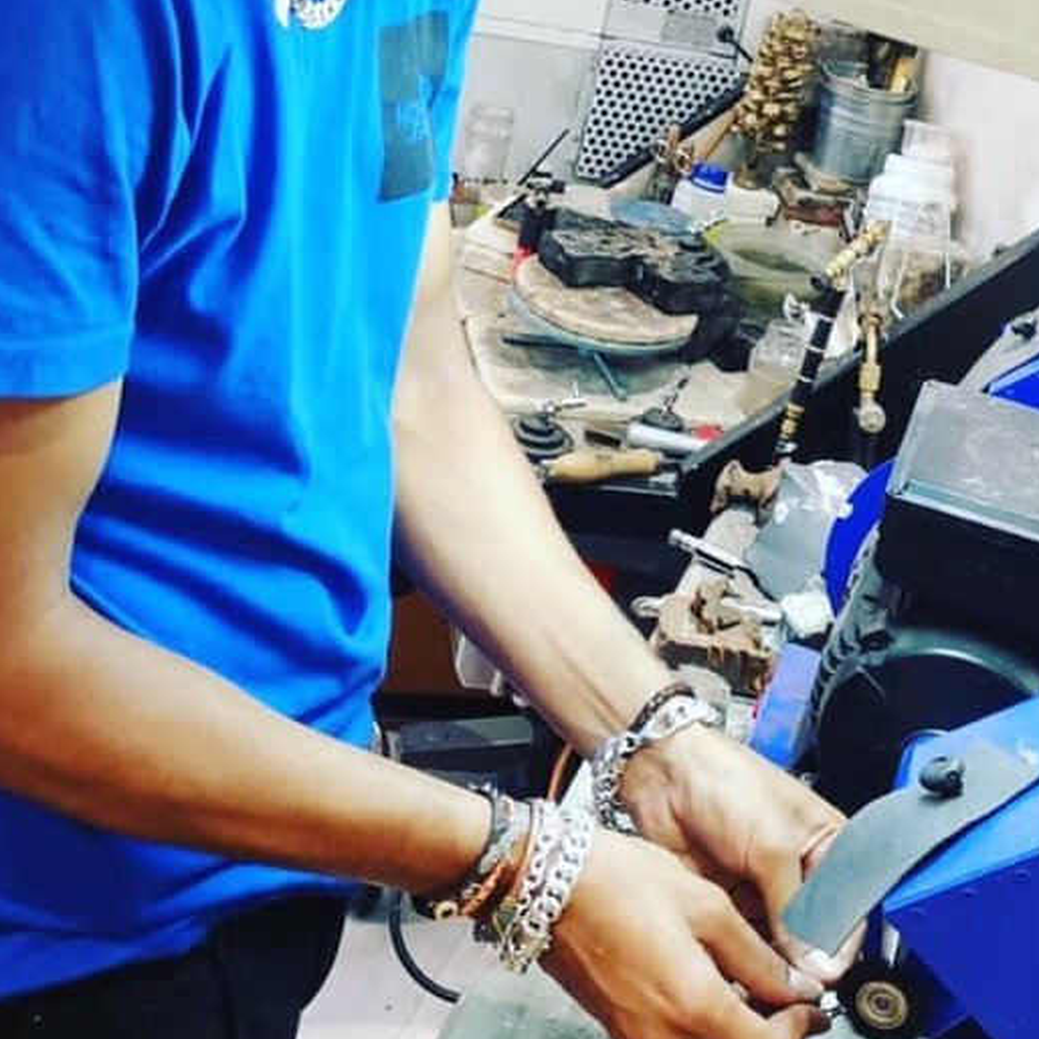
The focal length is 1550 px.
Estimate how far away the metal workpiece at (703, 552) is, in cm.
158.6
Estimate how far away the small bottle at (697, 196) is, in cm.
243.6
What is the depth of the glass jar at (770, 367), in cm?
205.5
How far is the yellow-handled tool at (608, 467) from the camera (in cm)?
180.5
